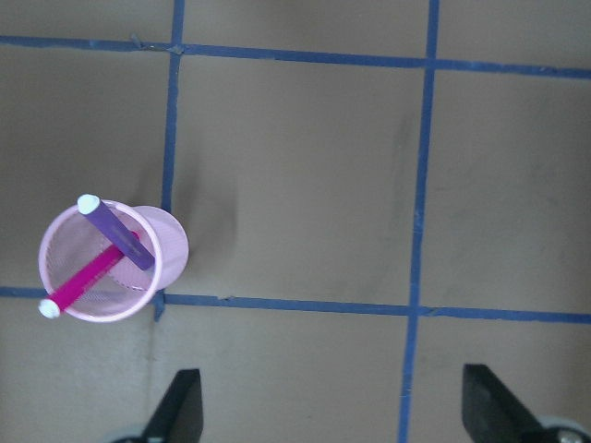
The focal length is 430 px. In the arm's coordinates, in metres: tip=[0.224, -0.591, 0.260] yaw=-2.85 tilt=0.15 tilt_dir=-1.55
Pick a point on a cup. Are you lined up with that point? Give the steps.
Cup: pixel (174, 256)
Where the gripper would land: (302, 292)
Gap right in the picture ≈ -0.108 m
Gap up in the picture ≈ 0.041 m
Picture right, in the arm's axes = (cos(yaw), sin(yaw)) = (cos(-2.85), sin(-2.85)) = (-0.958, -0.287)
Picture up, in the arm's axes = (-sin(yaw), cos(yaw)) = (0.287, -0.958)
Move = gap right × picture right + gap up × picture up = -0.108 × (-0.958, -0.287) + 0.041 × (0.287, -0.958) = (0.115, -0.008) m
Target = tip + move = (0.224, -0.591) + (0.115, -0.008) = (0.339, -0.599) m
Length of the move = √(0.115² + (-0.008)²) = 0.115 m
Lined up (within 0.02 m)? 0.115 ≥ 0.02, so no
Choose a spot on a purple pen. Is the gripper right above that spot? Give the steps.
Purple pen: pixel (121, 235)
Where the gripper would land: (302, 292)
Gap right in the picture ≈ -0.138 m
Gap up in the picture ≈ 0.058 m
Picture right, in the arm's axes = (cos(yaw), sin(yaw)) = (cos(-2.85), sin(-2.85)) = (-0.958, -0.287)
Picture up, in the arm's axes = (-sin(yaw), cos(yaw)) = (0.287, -0.958)
Move = gap right × picture right + gap up × picture up = -0.138 × (-0.958, -0.287) + 0.058 × (0.287, -0.958) = (0.149, -0.016) m
Target = tip + move = (0.224, -0.591) + (0.149, -0.016) = (0.373, -0.607) m
Length of the move = √(0.149² + (-0.016)²) = 0.150 m
Lined up (within 0.02 m)? 0.150 ≥ 0.02, so no
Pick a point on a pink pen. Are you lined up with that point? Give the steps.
Pink pen: pixel (86, 283)
Where the gripper would land: (302, 292)
Gap right in the picture ≈ -0.164 m
Gap up in the picture ≈ 0.023 m
Picture right, in the arm's axes = (cos(yaw), sin(yaw)) = (cos(-2.85), sin(-2.85)) = (-0.958, -0.287)
Picture up, in the arm's axes = (-sin(yaw), cos(yaw)) = (0.287, -0.958)
Move = gap right × picture right + gap up × picture up = -0.164 × (-0.958, -0.287) + 0.023 × (0.287, -0.958) = (0.164, 0.025) m
Target = tip + move = (0.224, -0.591) + (0.164, 0.025) = (0.388, -0.566) m
Length of the move = √(0.164² + 0.025²) = 0.166 m
Lined up (within 0.02 m)? 0.166 ≥ 0.02, so no
